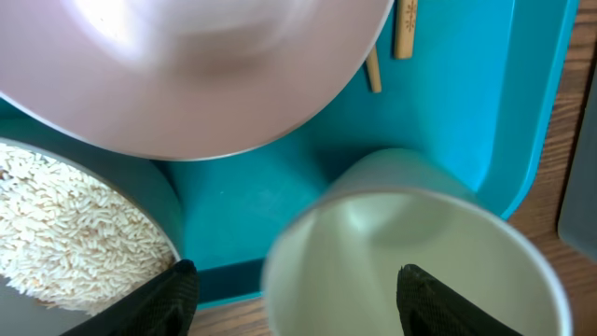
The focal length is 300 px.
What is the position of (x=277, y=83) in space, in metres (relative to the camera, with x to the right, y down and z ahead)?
(-0.008, -0.030, 0.108)

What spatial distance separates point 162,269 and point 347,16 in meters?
0.14

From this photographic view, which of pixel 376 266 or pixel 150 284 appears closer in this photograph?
pixel 150 284

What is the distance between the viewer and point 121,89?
100mm

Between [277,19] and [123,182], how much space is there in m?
0.08

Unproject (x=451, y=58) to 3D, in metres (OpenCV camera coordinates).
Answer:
(0.070, -0.051, 0.139)

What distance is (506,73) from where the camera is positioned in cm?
14.5

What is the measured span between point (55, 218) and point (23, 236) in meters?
0.02

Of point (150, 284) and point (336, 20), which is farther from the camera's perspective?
point (336, 20)

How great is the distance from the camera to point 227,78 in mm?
118

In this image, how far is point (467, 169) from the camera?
0.553ft

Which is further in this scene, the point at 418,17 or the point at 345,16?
the point at 418,17

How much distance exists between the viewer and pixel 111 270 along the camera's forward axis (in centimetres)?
14.7

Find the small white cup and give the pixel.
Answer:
(410, 258)

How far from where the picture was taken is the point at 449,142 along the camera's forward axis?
0.522 feet

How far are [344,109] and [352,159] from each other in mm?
27

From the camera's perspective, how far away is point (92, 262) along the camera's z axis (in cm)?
14.3

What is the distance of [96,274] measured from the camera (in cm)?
14.6
